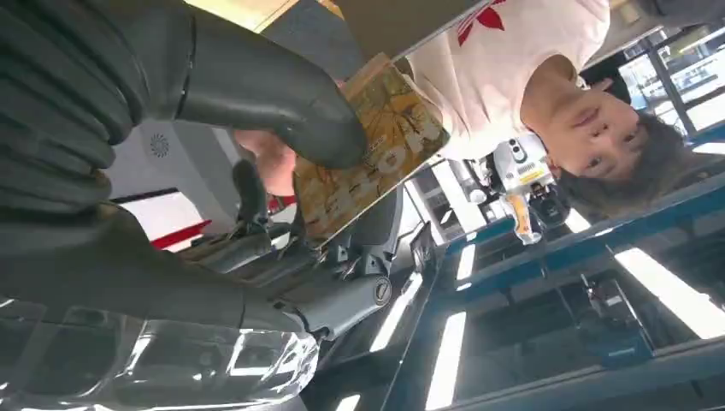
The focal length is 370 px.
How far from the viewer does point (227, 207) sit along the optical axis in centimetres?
138.1
